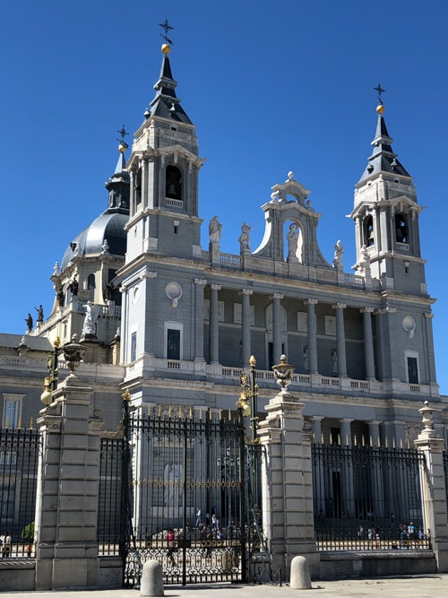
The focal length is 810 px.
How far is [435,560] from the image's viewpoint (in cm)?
2466

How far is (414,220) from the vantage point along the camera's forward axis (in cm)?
6272

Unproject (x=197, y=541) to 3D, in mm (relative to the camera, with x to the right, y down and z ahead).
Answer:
(-768, 7032, 23500)

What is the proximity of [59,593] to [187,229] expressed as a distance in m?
36.6

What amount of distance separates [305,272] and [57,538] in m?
40.4

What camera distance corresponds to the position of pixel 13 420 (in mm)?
47438

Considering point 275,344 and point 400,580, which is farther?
point 275,344

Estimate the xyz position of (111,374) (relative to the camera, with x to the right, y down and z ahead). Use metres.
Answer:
(-7.08, 4.74, 50.91)

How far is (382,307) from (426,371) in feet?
18.9

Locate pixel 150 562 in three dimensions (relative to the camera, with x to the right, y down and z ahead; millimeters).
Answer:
(-1697, 6048, 18562)

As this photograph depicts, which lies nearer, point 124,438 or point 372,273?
point 124,438

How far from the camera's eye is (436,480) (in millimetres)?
25172

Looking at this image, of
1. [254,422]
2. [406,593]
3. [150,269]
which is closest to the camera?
[406,593]

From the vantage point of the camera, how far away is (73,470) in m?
19.4

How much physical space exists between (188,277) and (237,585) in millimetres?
32499

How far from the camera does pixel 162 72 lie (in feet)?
188

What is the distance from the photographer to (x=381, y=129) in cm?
6556

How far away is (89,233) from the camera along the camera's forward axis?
76188mm

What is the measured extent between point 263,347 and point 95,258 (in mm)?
22699

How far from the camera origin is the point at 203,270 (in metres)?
52.6

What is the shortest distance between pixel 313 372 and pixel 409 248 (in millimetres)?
13798

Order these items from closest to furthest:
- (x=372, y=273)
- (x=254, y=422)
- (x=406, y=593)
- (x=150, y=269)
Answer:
(x=406, y=593), (x=254, y=422), (x=150, y=269), (x=372, y=273)

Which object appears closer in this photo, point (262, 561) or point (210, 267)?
point (262, 561)
